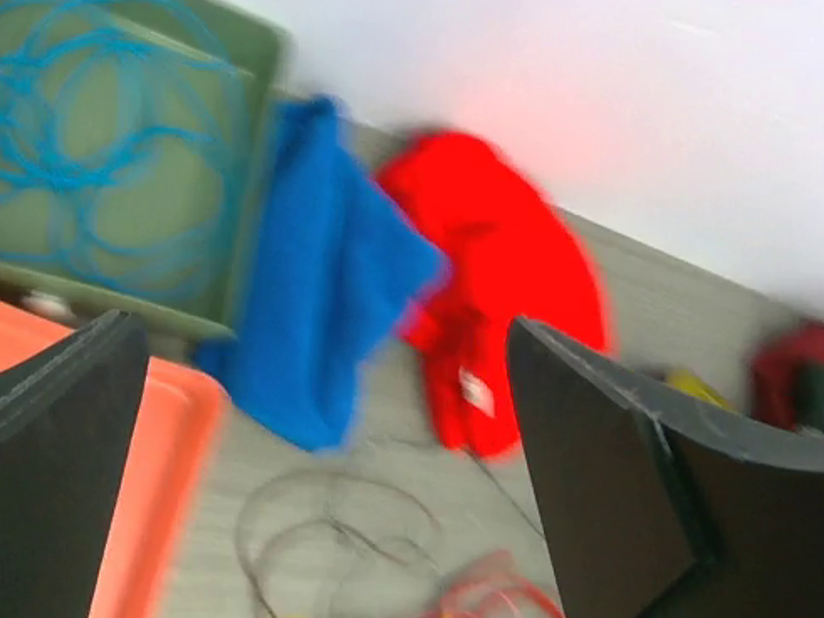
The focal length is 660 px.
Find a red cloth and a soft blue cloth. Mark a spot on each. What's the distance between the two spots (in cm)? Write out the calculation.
Red cloth: at (519, 264), depth ~ 47.4 cm
Soft blue cloth: at (344, 264), depth ~ 40.3 cm
Offset in the image plane ~ 12.6 cm
Depth offset = 47.4 - 40.3 = 7.1 cm
Total distance = sqrt(offset in the image plane**2 + depth offset**2) = sqrt(12.6**2 + 7.1**2) = 14.5 cm
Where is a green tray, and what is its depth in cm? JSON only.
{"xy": [173, 199], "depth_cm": 41.7}
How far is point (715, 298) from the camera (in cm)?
65.7
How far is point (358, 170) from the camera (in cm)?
43.2
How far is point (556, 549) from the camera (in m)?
0.118
